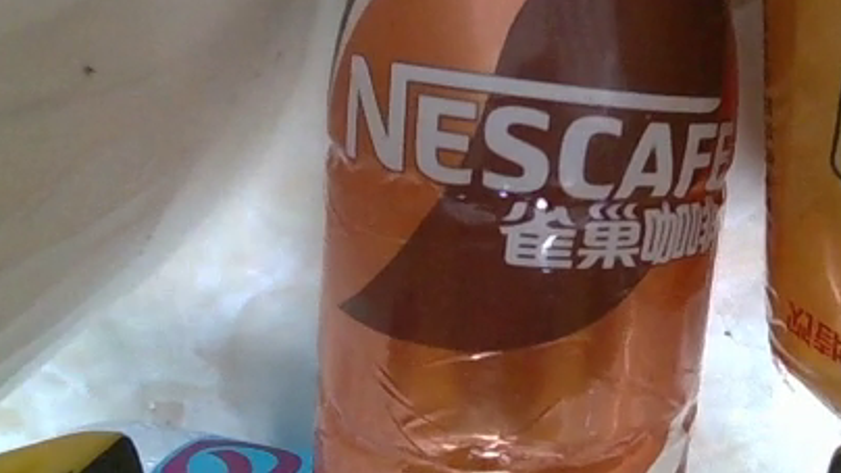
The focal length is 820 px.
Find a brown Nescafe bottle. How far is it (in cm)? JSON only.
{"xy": [533, 119], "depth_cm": 8.8}
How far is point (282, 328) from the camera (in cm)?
18.2
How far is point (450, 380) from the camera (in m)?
0.097
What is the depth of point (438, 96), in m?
0.091
